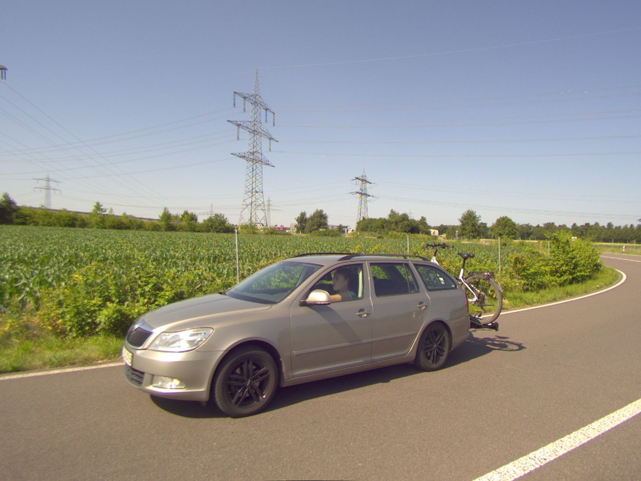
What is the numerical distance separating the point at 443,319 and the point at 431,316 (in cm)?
18

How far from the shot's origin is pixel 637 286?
16.2 metres

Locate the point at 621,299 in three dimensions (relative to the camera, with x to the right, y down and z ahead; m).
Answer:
(9.32, 1.75, 12.35)

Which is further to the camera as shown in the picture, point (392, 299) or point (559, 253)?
point (559, 253)

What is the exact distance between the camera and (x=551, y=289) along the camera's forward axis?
1432cm

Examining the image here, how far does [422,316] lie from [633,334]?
4.96m

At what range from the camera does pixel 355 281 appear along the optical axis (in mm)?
4445

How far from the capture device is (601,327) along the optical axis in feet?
25.6

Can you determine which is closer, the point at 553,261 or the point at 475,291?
the point at 475,291

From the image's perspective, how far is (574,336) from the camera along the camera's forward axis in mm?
6836

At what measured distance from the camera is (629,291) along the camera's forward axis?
14.6 metres

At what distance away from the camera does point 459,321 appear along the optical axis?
5312mm

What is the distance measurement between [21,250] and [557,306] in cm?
2320

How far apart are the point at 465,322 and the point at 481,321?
1.10 feet

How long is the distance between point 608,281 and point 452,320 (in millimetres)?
17793

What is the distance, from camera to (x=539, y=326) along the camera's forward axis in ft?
26.1

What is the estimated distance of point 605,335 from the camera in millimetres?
7053

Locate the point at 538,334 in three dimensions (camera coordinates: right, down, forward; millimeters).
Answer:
(3921, 1612, 7130)

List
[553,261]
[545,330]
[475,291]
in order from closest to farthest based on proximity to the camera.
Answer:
1. [475,291]
2. [545,330]
3. [553,261]

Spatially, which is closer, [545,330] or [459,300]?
[459,300]

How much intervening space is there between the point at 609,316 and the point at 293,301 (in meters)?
8.51

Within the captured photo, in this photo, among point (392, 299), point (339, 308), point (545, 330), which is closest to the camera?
point (339, 308)

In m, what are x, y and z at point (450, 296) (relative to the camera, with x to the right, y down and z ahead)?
(1.77, 0.72, 5.36)
